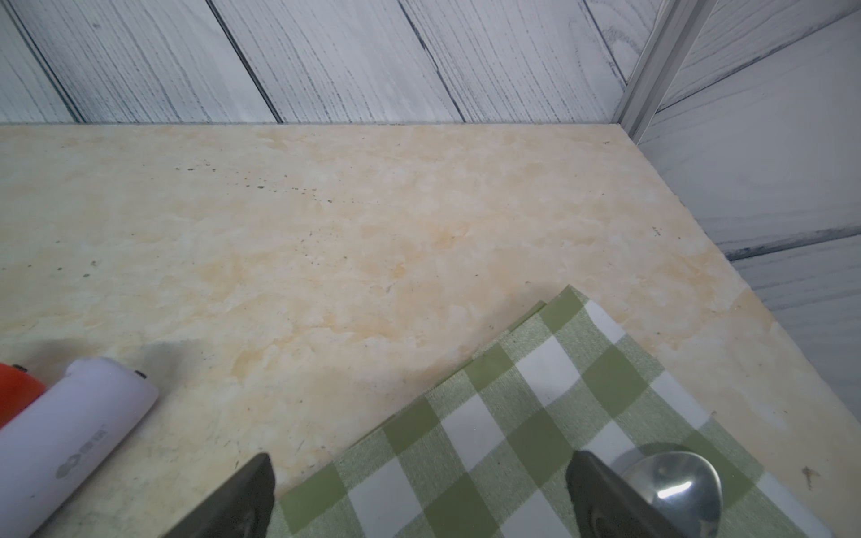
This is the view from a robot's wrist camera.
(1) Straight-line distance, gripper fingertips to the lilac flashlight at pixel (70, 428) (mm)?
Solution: Estimated at 164 mm.
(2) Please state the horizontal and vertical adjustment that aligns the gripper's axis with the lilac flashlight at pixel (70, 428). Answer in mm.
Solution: It's 160 mm left and 24 mm down in the gripper's frame.
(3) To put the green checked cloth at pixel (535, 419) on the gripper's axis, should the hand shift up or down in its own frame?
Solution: Move down.
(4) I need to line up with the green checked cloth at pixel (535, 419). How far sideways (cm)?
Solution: 5.4 cm right or so.
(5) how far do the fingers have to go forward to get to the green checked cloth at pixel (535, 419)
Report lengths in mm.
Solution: 45 mm more.
